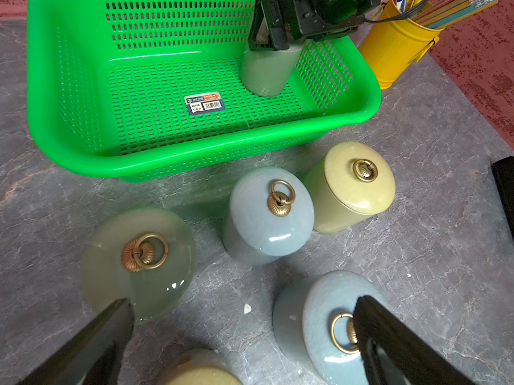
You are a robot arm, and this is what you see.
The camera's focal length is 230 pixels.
What lateral correction lines the TCP up with the green basket near (134, 41)? In centimetres, please.
Something like 15.9cm left.
If you want to line up with the pale grey-blue tea canister near (267, 227), is it a left or a right move?
Right, judging by the image.
please estimate depth for the pale grey-blue tea canister near (267, 227)
In centimetres, please.
Its depth is about 19.4cm.
Need the vertical delta between the gripper's pointing axis and the green basket near (134, 41) in end-effector coordinates. In centimetres, please.
Jog 10.2cm up.
How much reach is still needed along the approach axis to get level with the green basket near (134, 41)? In centimetres, please.
32.7cm.
